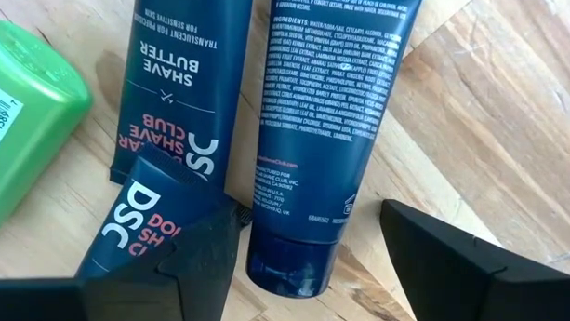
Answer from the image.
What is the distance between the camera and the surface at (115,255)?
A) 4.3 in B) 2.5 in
A) 4.3 in
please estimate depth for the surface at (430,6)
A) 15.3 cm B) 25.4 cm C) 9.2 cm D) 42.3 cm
C) 9.2 cm
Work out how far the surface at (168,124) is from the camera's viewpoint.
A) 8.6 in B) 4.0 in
B) 4.0 in
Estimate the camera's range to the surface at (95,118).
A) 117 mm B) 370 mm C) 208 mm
A) 117 mm
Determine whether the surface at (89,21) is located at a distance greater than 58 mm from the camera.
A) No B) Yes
B) Yes
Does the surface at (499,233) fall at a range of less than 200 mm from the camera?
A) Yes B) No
A) Yes
